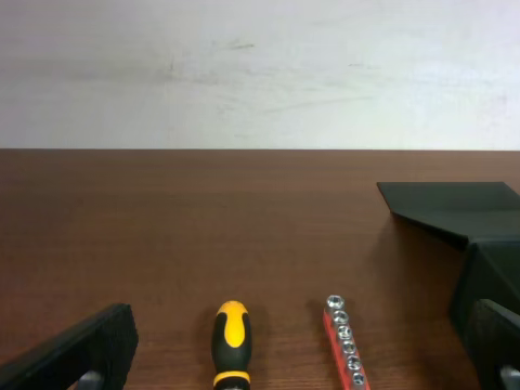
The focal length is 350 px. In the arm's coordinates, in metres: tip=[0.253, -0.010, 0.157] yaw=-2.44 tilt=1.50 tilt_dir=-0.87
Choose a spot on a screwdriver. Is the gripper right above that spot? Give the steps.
Screwdriver: pixel (232, 340)
Going straight down, the gripper lands: below the image
Gap right in the image ≈ -0.045 m
Gap up in the image ≈ 0.099 m
Image right, in the arm's axes = (cos(yaw), sin(yaw)) = (cos(-2.44), sin(-2.44)) = (-0.764, -0.645)
Image up, in the arm's axes = (-sin(yaw), cos(yaw)) = (0.645, -0.764)
Move = gap right × image right + gap up × image up = -0.045 × (-0.764, -0.645) + 0.099 × (0.645, -0.764) = (0.098, -0.047) m
Target = tip + move = (0.253, -0.010) + (0.098, -0.047) = (0.351, -0.057) m
Distance to move = √(0.098² + (-0.047)²) = 0.109 m
Lined up (within 0.02 m)? 0.109 ≥ 0.02, so no
